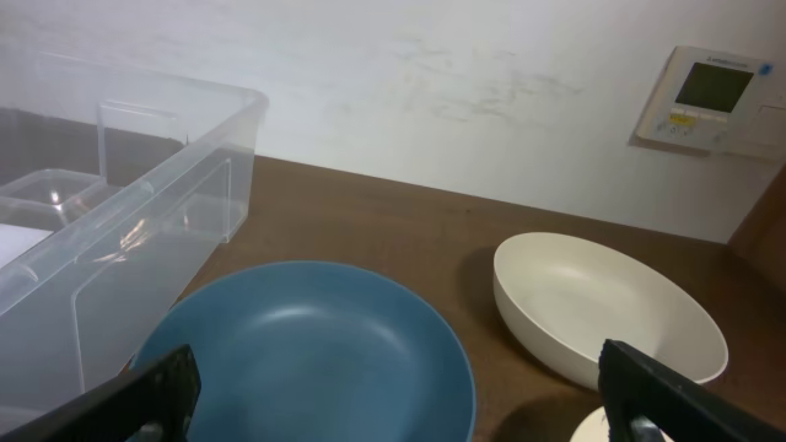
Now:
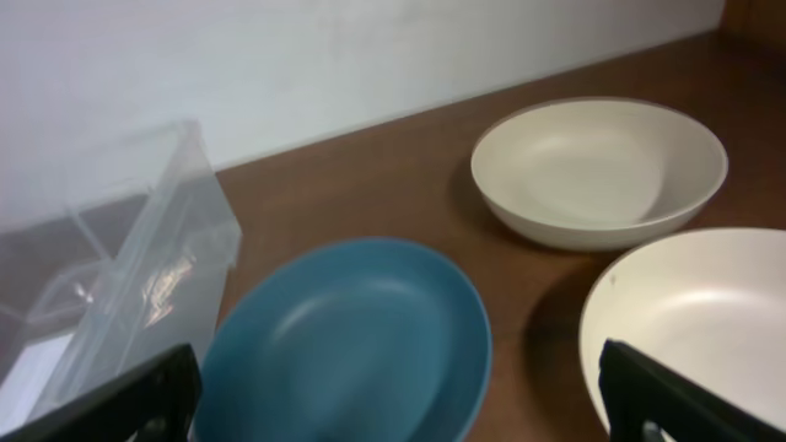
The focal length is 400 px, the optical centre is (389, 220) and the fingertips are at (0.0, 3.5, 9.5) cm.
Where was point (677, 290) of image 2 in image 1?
out of view
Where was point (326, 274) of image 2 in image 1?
[320, 288]
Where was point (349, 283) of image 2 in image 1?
[339, 308]
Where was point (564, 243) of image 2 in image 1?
[559, 364]
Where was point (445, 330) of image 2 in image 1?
[420, 397]
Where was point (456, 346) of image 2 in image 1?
[427, 418]
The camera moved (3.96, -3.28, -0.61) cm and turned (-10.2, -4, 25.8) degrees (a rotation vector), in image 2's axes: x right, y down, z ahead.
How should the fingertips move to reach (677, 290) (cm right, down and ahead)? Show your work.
In image 1: out of view, so can't triangulate
Estimated depth ≈ 27.3 cm
Right of the camera ≈ 19.9 cm
Down from the camera ≈ 4.9 cm
Offset = (right, down, depth) − fingertips = (19.9, 4.9, 27.3) − (0.0, 3.5, 9.5) = (19.9, 1.4, 17.8) cm
Would the fingertips close on that exact spot? no
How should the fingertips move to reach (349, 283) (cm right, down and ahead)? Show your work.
In image 1: (339, 308)
Lens distortion: small
Without the rotation = (339, 308) rotated by (10.2, 4, -25.8) degrees = (394, 244)
Disparity in x = 394 − 349 = 45 px
Pixels from centre = 394 − 389 = 5 px
Depth = (focal length × move right − pixels from centre × move ahead) / disparity = (400 × 3.96 − 5 × (-0.61)) / 45 = (1584 − (-3.05)) / 45 = 1587.05 / 45 = 35.3 cm
Right of the camera = (x − centre x) × depth / focal length = (349 − 389) × 35.3 / 400 = -3.5 cm
Down from the camera = (y − centre y) × depth / focal length = (283 − 220) × 35.3 / 400 = 5.6 cm
Offset = (right, down, depth) − fingertips = (-3.5, 5.6, 35.3) − (0.0, 3.5, 9.5) = (-3.5, 2.1, 25.8) cm
Would the fingertips close on that exact spot? no
